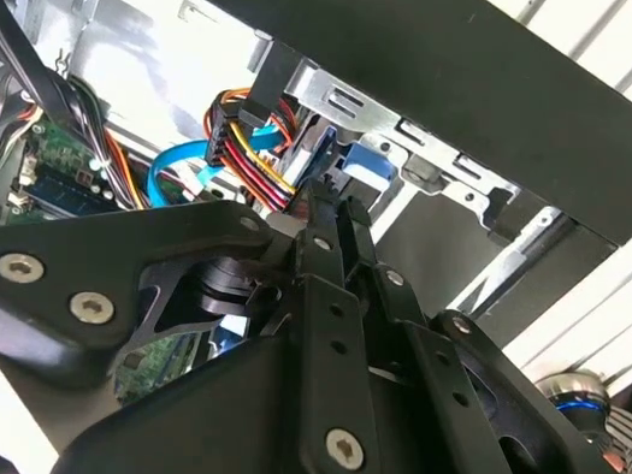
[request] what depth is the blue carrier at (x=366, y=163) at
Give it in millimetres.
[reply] about 163 mm
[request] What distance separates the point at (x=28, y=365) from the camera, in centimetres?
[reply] about 6.7 cm
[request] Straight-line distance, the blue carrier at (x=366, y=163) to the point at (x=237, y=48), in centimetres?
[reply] about 5.6 cm
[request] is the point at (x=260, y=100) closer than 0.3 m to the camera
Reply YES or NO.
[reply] YES
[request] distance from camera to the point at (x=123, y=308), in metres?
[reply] about 0.075 m
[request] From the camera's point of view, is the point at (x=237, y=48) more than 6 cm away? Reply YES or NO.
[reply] YES
